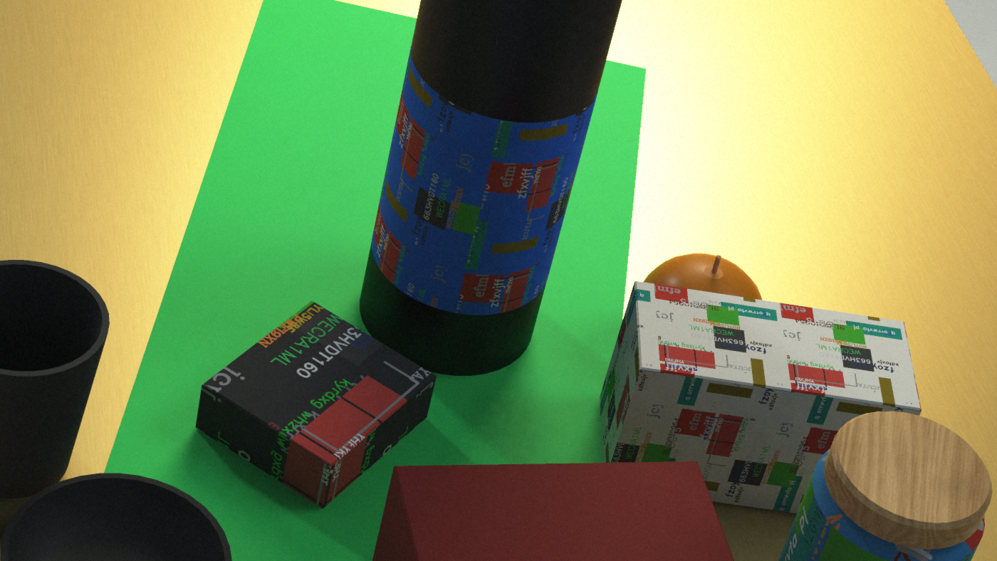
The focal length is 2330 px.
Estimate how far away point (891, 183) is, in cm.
132.6
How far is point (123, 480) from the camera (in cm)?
100.8
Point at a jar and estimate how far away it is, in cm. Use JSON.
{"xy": [892, 495], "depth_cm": 91.6}
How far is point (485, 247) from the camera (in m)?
1.079
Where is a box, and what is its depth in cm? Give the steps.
Pixel: (315, 403)
Endpoints: (242, 354), (390, 449)
Size in the image = √((390 − 242)² + (449 − 354)²) = 176 px
True size ≈ 8.1 cm
Depth = focal length × true size ÷ size in the image = 2330 × 8.1 ÷ 176 = 107.2 cm
